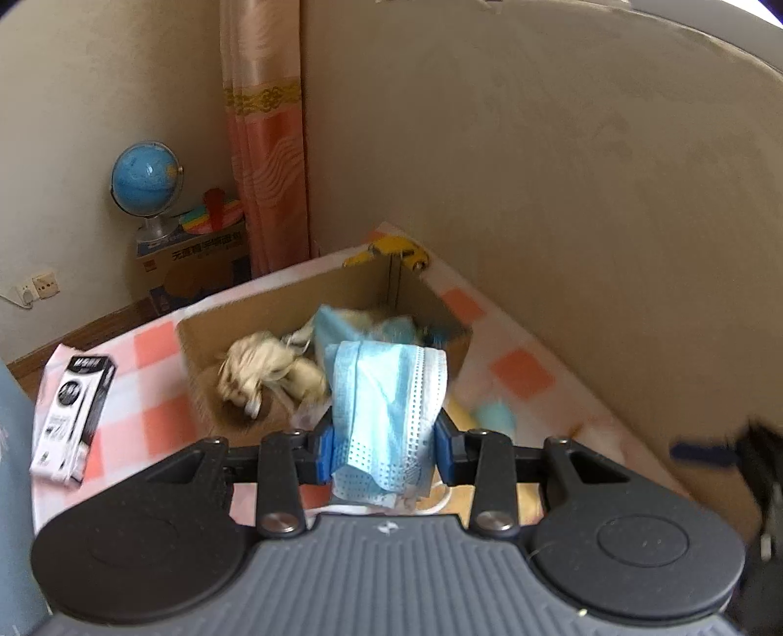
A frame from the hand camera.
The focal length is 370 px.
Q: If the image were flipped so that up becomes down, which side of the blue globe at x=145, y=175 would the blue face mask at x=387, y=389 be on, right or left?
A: right
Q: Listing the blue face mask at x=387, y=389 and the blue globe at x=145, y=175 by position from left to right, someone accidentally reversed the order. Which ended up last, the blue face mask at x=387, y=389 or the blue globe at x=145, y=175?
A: the blue globe
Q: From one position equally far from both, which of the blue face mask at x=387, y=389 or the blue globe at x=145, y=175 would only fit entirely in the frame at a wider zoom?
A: the blue globe
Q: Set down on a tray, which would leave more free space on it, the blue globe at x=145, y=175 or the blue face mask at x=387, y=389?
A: the blue face mask
